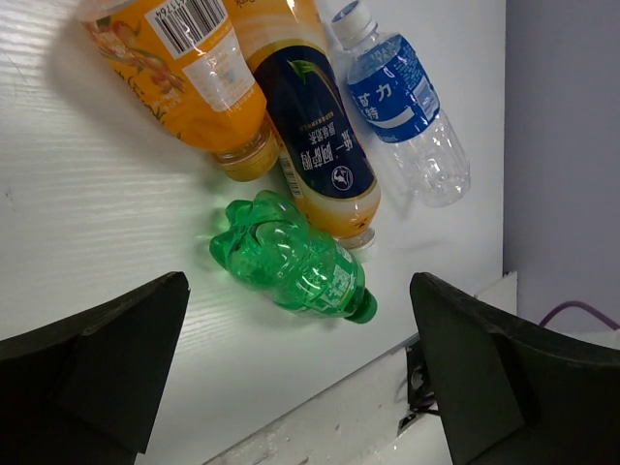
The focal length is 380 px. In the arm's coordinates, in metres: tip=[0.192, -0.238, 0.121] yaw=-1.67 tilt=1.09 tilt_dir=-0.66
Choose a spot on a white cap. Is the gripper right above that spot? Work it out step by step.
White cap: pixel (354, 23)
Spot straight below the gripper: (168, 260)
Gap right in the image ≈ 0.128 m
Gap up in the image ≈ 0.175 m
Image right, in the arm's axes = (cos(yaw), sin(yaw)) = (cos(-1.67), sin(-1.67)) = (-0.099, -0.995)
Image up, in the arm's axes = (-sin(yaw), cos(yaw)) = (0.995, -0.099)
Move = gap right * image right + gap up * image up = 0.128 * (-0.099, -0.995) + 0.175 * (0.995, -0.099) = (0.161, -0.145) m
New position = tip + move = (0.192, -0.238) + (0.161, -0.145) = (0.353, -0.383) m
Distance to move = sqrt(0.161^2 + (-0.145)^2) = 0.217 m
Lined up (within 0.02 m)? 0.217 >= 0.02, so no
